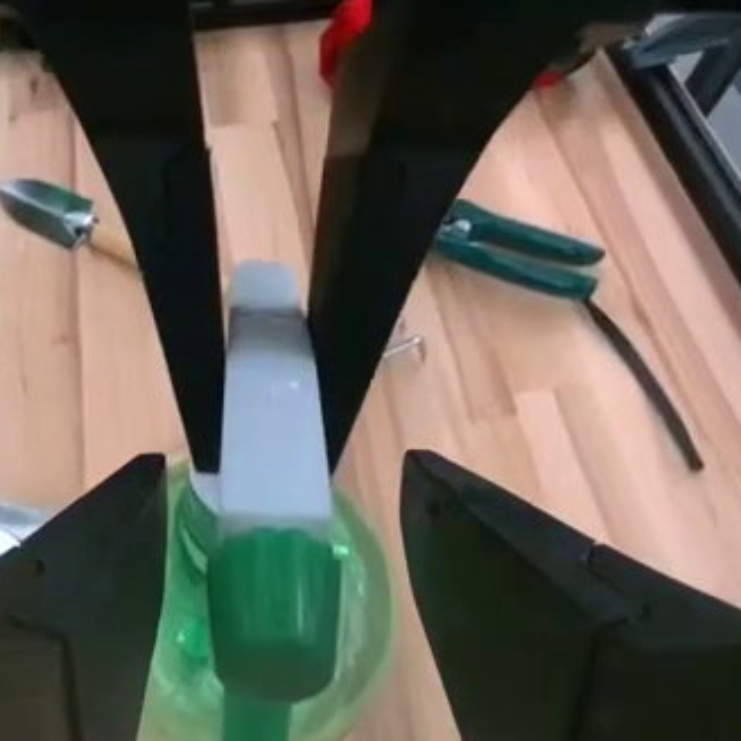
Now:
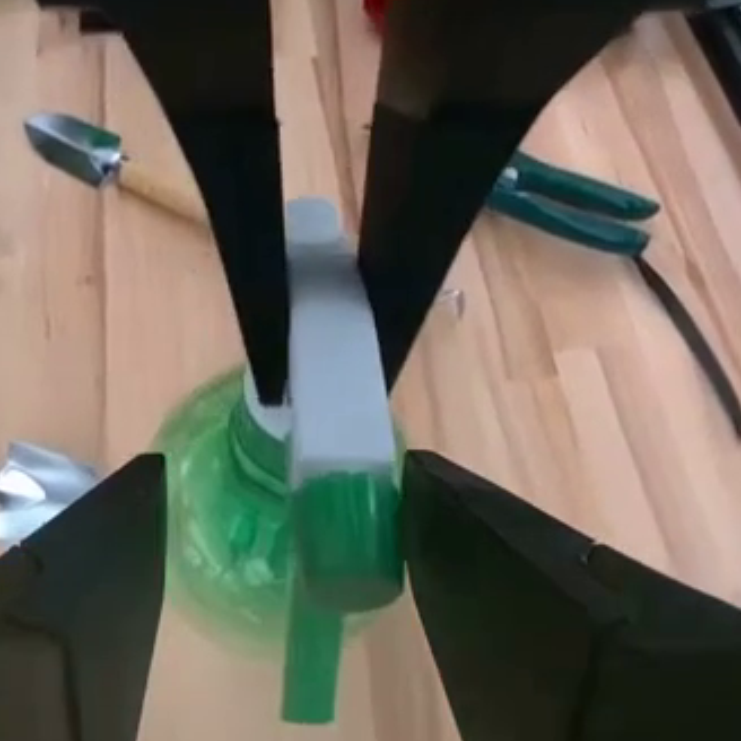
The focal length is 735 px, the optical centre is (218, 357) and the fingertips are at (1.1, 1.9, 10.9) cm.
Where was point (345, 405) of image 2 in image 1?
[276, 457]
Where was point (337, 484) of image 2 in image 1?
[261, 542]
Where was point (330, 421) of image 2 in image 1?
[258, 475]
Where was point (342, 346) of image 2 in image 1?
[281, 398]
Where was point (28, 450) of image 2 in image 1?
[7, 508]
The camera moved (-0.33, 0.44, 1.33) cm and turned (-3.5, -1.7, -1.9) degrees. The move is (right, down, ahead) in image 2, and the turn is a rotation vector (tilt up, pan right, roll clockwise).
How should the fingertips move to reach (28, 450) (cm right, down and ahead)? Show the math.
Same point in image 1: (7, 508)
Lens distortion: small
With the camera's turn undone = (7, 508) rotated by (3.5, 1.7, 1.9) degrees = (28, 454)
Parallax in y = 454 − 450 = 4 px, too small to triangulate
Depth by eye ≈ 34.5 cm
Right of the camera = (x − centre x) × depth ÷ focal length = (28 − 218) × 34.5 ÷ 735 = -8.9 cm
Down from the camera = (y − centre y) × depth ÷ focal length = (450 − 357) × 34.5 ÷ 735 = 4.4 cm
From the fingertips = (right, down, depth) − fingertips = (-8.9, 4.4, 34.5) − (1.1, 1.9, 10.9) = (-10.0, 2.5, 23.6) cm
Between the fingers? no
